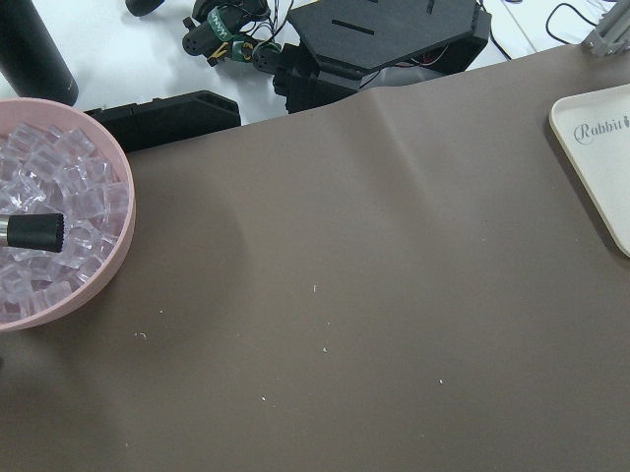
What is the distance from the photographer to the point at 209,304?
43.4 centimetres

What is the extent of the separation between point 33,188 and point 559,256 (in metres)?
0.521

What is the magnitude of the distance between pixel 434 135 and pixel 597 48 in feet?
0.895

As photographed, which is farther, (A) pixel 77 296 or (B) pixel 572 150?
(B) pixel 572 150

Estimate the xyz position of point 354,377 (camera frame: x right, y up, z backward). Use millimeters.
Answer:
(36, -128, -425)

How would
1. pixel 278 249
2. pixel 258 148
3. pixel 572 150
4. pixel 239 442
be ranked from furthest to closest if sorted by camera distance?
1. pixel 572 150
2. pixel 258 148
3. pixel 278 249
4. pixel 239 442

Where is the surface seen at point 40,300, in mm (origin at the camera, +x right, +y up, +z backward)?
(-215, -48, -358)

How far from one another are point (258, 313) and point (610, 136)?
18.86 inches

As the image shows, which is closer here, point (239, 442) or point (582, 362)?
point (239, 442)

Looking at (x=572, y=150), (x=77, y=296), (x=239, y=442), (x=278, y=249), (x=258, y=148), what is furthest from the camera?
(x=572, y=150)

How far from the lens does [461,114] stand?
54.9 cm

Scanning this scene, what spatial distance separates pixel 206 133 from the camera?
20.15 inches

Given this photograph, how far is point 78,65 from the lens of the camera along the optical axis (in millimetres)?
640

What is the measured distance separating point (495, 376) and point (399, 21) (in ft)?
1.407

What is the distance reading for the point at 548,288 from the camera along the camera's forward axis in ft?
1.570

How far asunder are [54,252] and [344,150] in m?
0.302

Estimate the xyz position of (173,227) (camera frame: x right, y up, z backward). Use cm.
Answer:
(-14.2, 1.1, -45.8)

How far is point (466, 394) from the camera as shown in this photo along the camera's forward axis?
430mm

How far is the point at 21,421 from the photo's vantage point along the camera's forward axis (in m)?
0.381

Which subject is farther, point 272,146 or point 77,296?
point 272,146

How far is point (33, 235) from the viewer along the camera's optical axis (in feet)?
1.146

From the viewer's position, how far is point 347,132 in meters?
0.522

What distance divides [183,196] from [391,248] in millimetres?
221
